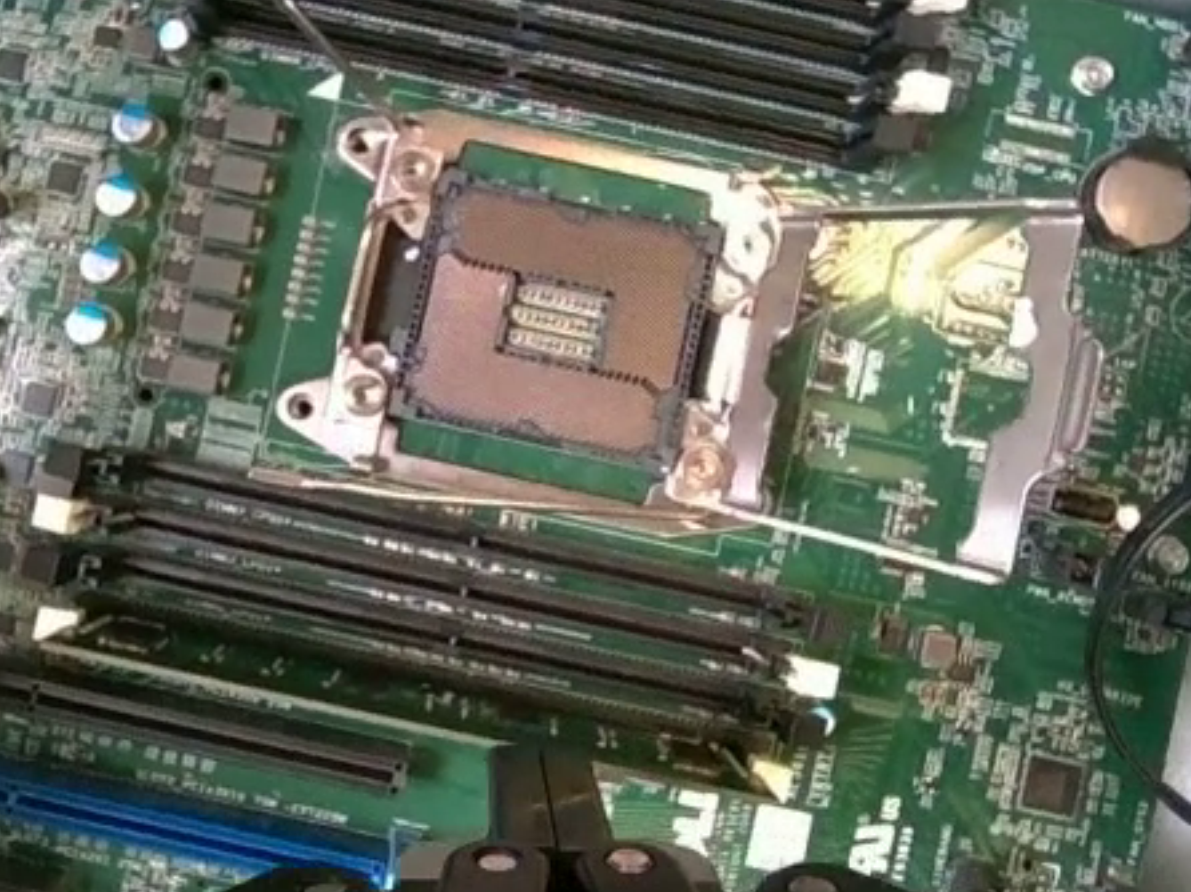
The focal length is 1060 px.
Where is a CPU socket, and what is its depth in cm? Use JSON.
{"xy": [530, 327], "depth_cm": 22.1}
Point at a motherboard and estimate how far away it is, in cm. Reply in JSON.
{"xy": [1024, 674], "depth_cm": 21.8}
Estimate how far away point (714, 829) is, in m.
0.218
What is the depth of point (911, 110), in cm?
20.7
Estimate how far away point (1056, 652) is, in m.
0.218
